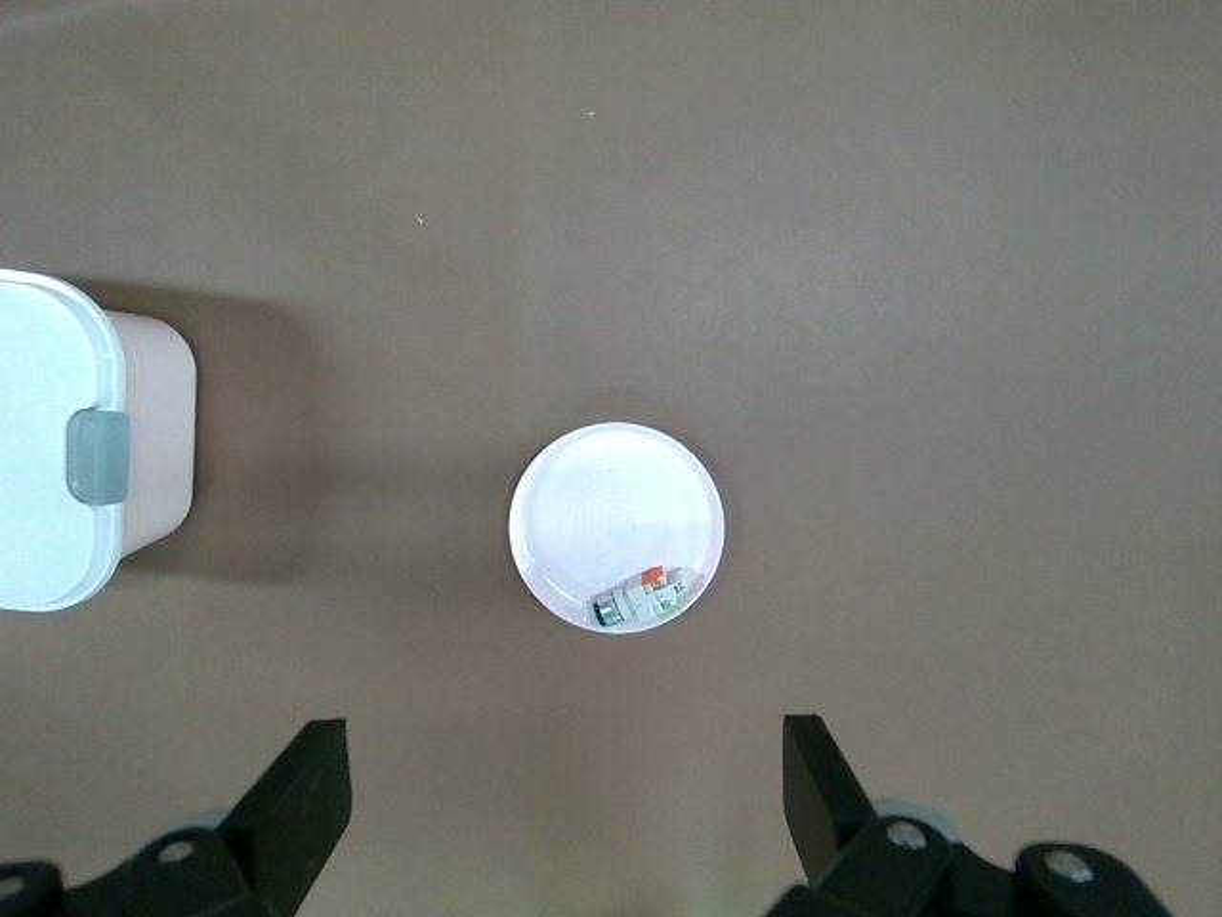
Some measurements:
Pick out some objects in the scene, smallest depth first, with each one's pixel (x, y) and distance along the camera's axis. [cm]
- white plastic container: [98, 405], 50.0 cm
- small white bottle: [650, 595], 62.9 cm
- white round plate: [602, 505], 64.1 cm

